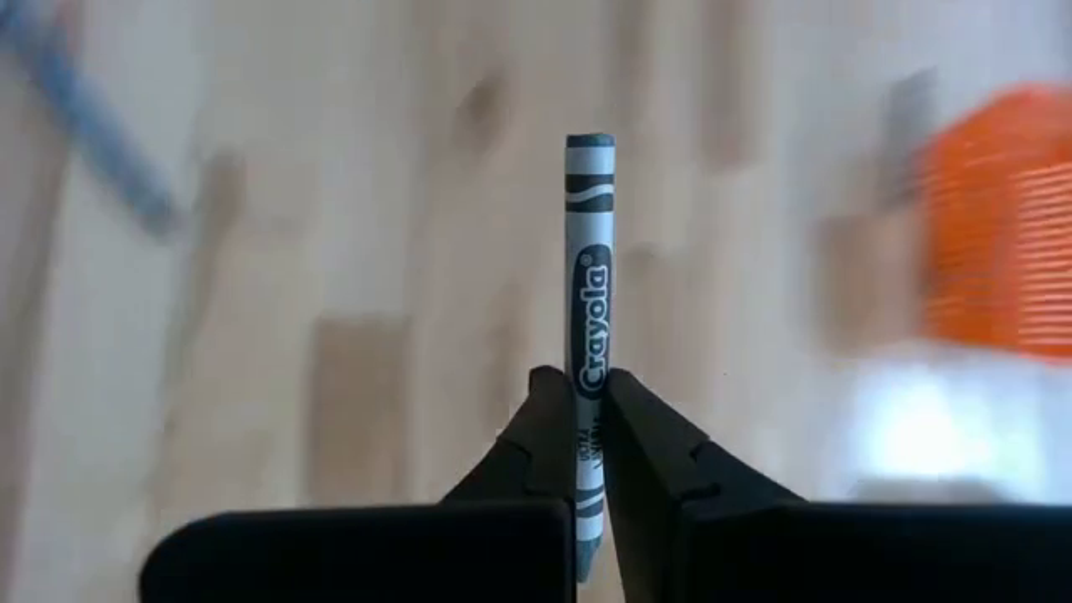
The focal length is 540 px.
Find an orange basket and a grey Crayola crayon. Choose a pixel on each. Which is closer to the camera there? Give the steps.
Orange basket: pixel (999, 158), depth ≈ 30.1 cm
Grey Crayola crayon: pixel (590, 148), depth ≈ 8.9 cm
Depths: 8.9 < 30.1
Closer to the camera: grey Crayola crayon
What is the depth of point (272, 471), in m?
0.214
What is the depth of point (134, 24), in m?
0.213
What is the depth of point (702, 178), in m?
0.291
